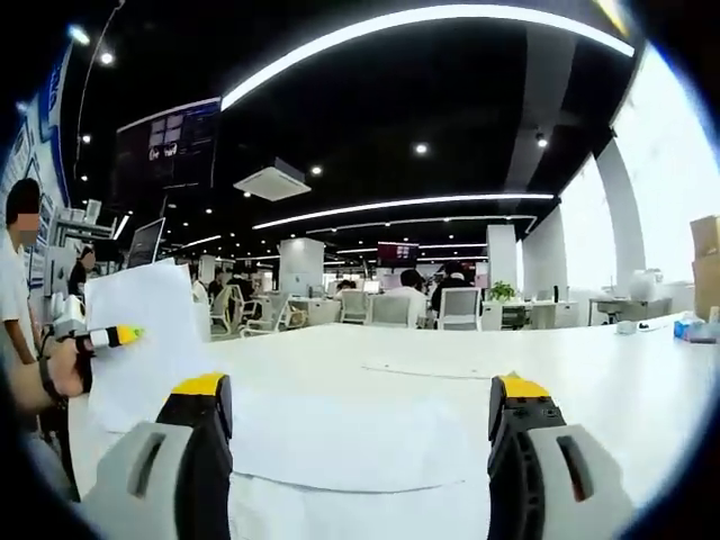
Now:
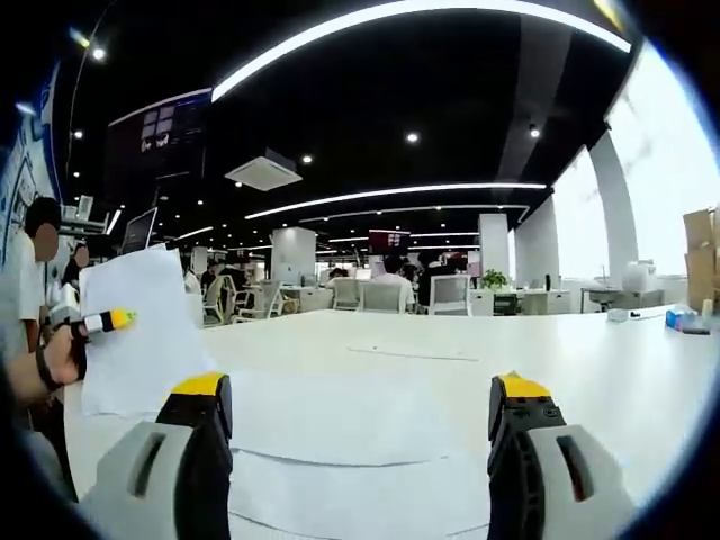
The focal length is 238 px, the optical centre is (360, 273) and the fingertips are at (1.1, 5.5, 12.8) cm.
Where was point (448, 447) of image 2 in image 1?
[463, 472]
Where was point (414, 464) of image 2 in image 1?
[427, 489]
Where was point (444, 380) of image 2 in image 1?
[456, 400]
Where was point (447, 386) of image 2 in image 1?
[459, 406]
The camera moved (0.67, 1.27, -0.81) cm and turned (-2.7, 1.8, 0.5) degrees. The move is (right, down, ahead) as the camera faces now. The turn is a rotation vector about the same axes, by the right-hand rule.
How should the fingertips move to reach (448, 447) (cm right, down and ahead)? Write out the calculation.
Same point in image 1: (463, 472)
Lens distortion: too large to triangulate
Estimated depth ≈ 17.0 cm
Right of the camera ≈ 8.4 cm
Down from the camera ≈ 16.6 cm
From the fingertips = (right, down, depth) − fingertips = (8.4, 16.6, 17.0) − (1.1, 5.5, 12.8) = (7.3, 11.1, 4.2) cm
Between the fingers? no
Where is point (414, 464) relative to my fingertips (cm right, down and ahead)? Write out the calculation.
Same point in image 1: (427, 489)
Lens distortion: too large to triangulate
Estimated depth ≈ 15.3 cm
Right of the camera ≈ 4.7 cm
Down from the camera ≈ 16.7 cm
From the fingertips = (right, down, depth) − fingertips = (4.7, 16.7, 15.3) − (1.1, 5.5, 12.8) = (3.6, 11.2, 2.5) cm
Between the fingers? no
